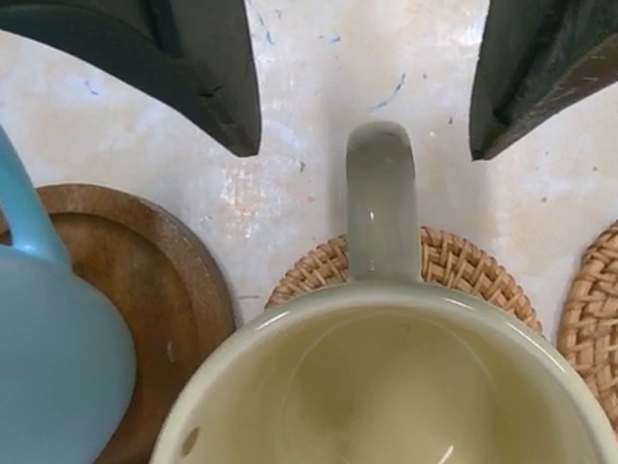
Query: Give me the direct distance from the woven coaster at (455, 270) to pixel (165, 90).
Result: 12.4 centimeters.
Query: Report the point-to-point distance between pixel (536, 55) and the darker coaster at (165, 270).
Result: 14.4 centimeters.
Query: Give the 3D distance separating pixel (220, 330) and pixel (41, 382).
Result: 6.8 centimeters.
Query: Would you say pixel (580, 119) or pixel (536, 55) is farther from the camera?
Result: Pixel (580, 119).
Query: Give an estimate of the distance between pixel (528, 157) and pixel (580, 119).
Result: 2.2 centimeters.
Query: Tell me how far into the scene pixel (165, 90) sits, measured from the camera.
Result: 9.9 centimeters.
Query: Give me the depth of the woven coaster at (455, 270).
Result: 19.3 centimeters.
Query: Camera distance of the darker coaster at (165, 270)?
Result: 20.1 centimeters.
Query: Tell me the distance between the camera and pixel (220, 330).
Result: 19.6 centimeters.
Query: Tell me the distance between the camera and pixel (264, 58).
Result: 21.4 centimeters.
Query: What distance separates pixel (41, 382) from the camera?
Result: 13.5 centimeters.
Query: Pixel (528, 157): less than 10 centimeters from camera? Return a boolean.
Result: False
